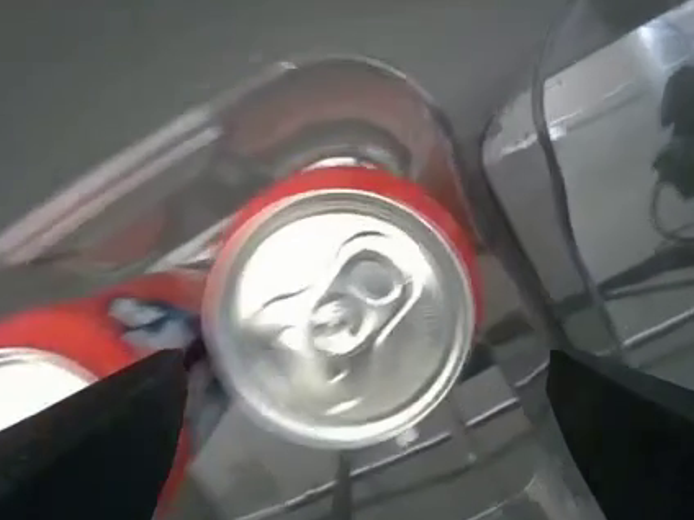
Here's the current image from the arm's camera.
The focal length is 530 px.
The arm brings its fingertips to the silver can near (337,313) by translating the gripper 0.2 inches to the left, 0.5 inches up and 0.1 inches forward.
